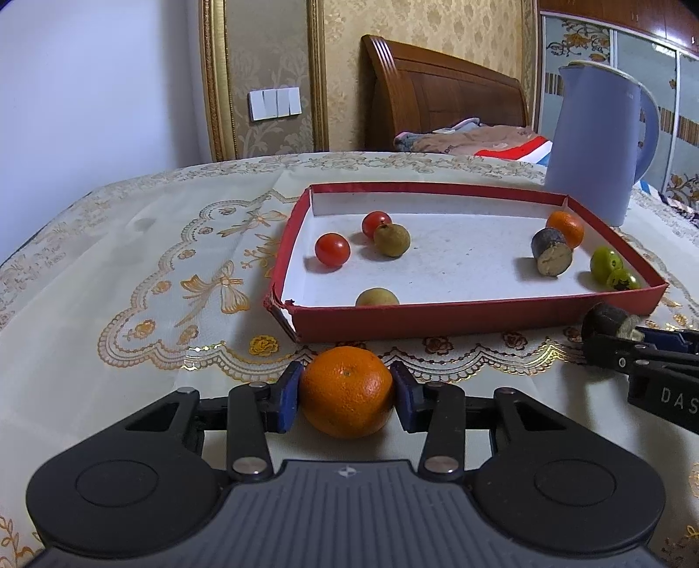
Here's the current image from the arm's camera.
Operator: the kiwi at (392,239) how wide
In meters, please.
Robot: roughly 0.030 m
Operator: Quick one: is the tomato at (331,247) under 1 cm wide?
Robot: no
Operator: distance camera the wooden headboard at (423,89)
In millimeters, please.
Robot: Approximately 1183 mm.
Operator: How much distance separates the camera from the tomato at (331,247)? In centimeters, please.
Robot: About 24.9 cm from the camera.
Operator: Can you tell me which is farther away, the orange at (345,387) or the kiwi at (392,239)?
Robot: It would be the kiwi.
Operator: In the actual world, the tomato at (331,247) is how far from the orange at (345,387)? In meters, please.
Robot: About 0.145 m apart.
